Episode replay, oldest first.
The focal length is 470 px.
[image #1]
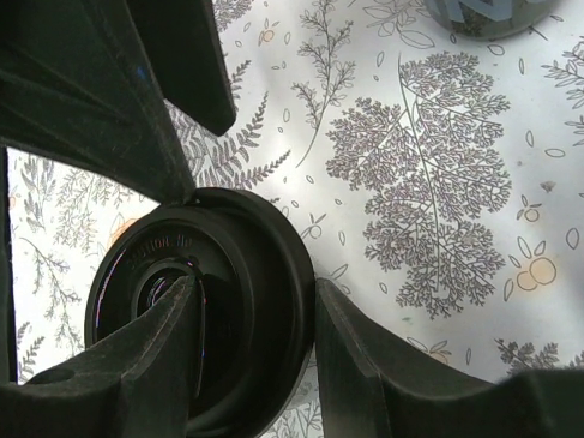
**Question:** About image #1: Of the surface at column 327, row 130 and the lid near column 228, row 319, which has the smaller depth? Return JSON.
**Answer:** {"answer": "lid near column 228, row 319"}

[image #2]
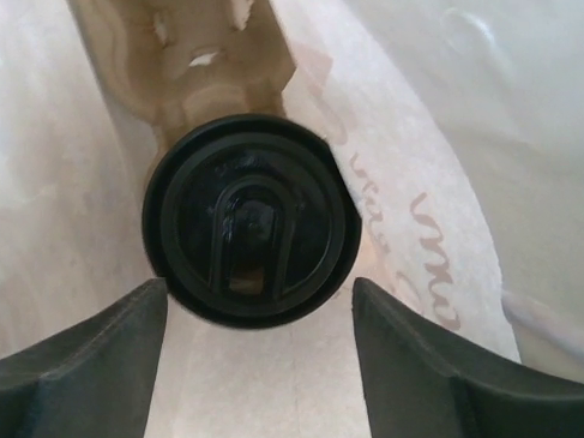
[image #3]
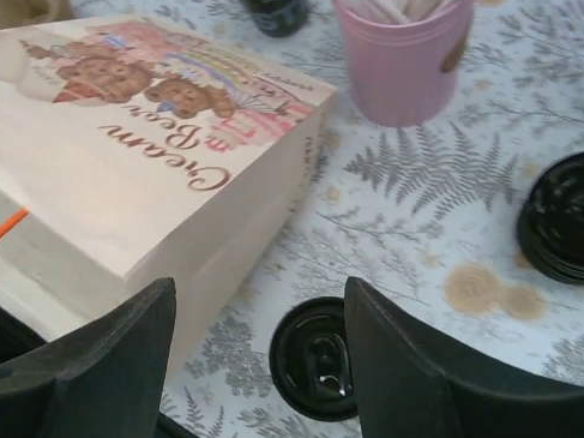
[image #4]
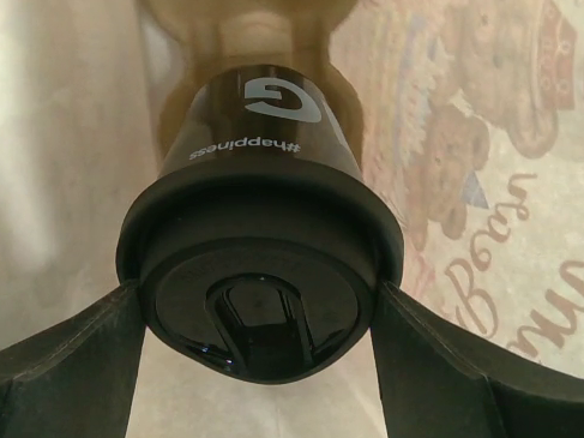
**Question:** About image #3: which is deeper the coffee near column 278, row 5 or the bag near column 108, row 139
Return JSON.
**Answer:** {"answer": "coffee"}

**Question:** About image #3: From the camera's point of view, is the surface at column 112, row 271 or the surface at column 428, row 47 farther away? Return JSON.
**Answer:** {"answer": "surface at column 428, row 47"}

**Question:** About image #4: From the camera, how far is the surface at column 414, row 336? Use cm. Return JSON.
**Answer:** {"answer_cm": 10.6}

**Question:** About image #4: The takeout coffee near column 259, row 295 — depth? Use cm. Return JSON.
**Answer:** {"answer_cm": 13.0}

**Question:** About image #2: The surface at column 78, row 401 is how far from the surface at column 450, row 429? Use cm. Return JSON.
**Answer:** {"answer_cm": 6.2}

